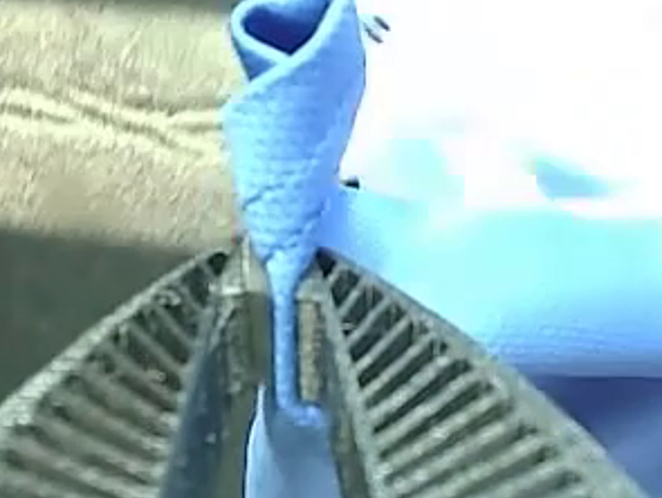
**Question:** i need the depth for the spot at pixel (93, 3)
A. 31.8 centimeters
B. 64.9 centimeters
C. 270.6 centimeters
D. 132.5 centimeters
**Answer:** A

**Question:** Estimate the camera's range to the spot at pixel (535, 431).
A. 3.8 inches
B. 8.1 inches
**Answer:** A

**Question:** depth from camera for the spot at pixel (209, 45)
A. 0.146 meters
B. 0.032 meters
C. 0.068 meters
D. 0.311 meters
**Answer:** D

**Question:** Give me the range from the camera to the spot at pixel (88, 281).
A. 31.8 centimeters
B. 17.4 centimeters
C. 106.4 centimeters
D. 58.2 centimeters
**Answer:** A

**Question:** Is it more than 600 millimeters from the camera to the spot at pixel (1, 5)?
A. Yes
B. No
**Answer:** B

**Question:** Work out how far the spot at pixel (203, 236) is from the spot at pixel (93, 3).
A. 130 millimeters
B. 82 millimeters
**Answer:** B

